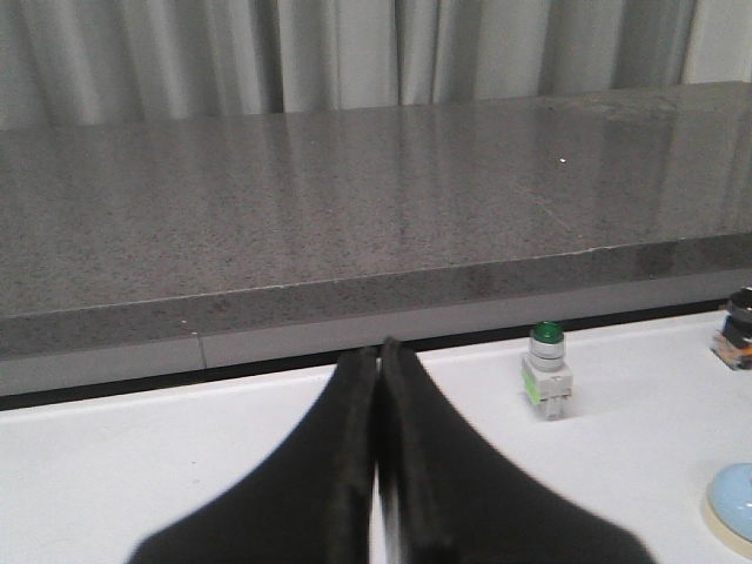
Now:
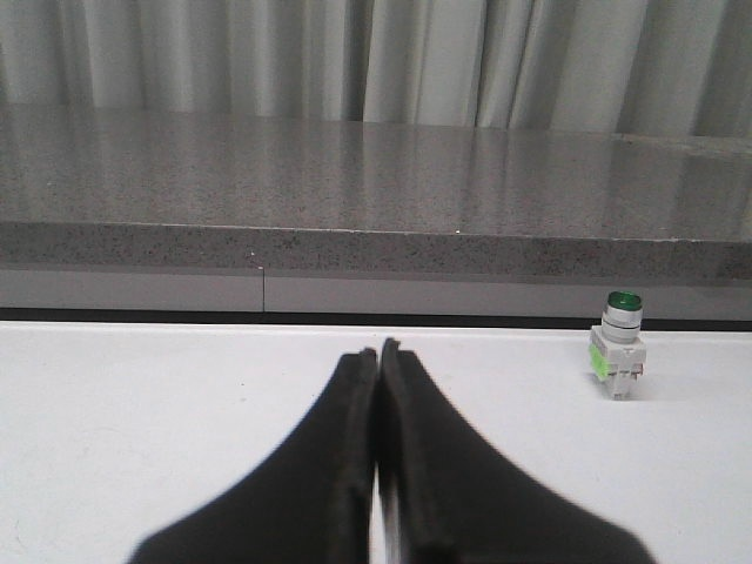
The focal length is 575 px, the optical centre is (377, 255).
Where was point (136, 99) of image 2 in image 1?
[39, 116]
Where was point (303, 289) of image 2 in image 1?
[242, 343]
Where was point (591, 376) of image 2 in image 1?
[525, 396]
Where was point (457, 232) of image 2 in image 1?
[386, 270]
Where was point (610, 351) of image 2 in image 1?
[540, 382]
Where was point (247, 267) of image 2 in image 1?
[180, 334]
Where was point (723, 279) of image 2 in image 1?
[639, 277]
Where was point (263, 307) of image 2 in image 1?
[202, 365]
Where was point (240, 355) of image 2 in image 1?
[186, 427]
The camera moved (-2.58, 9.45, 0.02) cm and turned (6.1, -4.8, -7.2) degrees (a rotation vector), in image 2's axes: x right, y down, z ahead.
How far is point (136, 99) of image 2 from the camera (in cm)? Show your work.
Same point in image 1: (39, 116)
Lens distortion: small
With the camera's turn undone = (39, 116) rotated by (-6.1, 4.8, 7.2) degrees = (122, 148)
Parallax in y = 148 - 99 = 49 px
Pixels from centre = 148 - 255 = -107 px
Depth = (focal length * move down - pixels from centre * move ahead) / parallax = (575 * 9.45 - (-107) * 0.02) / 49 = (5433.75 - (-2.14)) / 49 = 5435.89 / 49 = 110.9 cm
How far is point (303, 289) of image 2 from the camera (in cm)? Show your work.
Same point in image 1: (242, 343)
Lens distortion: small
With the camera's turn undone = (242, 343) rotated by (-6.1, 4.8, 7.2) degrees = (276, 390)
Parallax in y = 390 - 289 = 101 px
Pixels from centre = 390 - 255 = 135 px
Depth = (focal length * move down - pixels from centre * move ahead) / parallax = (575 * 9.45 - 135 * 0.02) / 101 = (5433.75 - 2.7) / 101 = 5431.05 / 101 = 53.8 cm
